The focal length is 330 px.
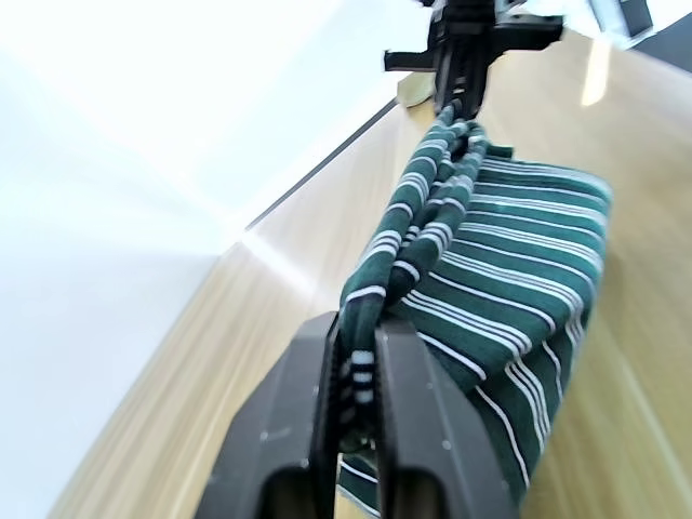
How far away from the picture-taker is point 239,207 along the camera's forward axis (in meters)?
0.997

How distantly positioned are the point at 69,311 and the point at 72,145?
380 mm

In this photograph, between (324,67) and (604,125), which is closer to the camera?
(604,125)

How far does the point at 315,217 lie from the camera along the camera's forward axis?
624 millimetres

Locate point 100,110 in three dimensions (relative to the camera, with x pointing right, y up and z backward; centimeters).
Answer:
(-61.6, 42.1, -79.9)

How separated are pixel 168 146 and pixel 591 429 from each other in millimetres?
1041

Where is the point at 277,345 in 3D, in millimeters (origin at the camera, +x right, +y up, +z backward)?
(-93, -79, -412)

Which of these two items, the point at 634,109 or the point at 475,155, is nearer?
the point at 475,155

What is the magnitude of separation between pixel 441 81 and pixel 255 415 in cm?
25.8

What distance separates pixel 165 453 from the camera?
16.55 inches

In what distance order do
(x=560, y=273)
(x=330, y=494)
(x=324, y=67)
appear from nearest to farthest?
(x=330, y=494) < (x=560, y=273) < (x=324, y=67)

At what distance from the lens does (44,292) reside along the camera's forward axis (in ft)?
2.071

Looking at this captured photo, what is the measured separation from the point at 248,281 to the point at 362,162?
326 mm

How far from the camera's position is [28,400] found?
0.561 metres

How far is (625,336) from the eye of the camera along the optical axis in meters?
0.170

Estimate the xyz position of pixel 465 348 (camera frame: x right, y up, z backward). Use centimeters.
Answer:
(3.8, -2.2, -11.0)

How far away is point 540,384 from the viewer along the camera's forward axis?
12.0cm

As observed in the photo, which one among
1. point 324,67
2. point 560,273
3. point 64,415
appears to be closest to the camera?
point 560,273

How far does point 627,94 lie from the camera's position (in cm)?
28.2

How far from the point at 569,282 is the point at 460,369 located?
71mm

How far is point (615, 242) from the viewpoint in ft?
0.679

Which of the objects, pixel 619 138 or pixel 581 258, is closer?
pixel 581 258

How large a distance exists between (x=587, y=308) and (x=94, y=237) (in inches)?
35.02
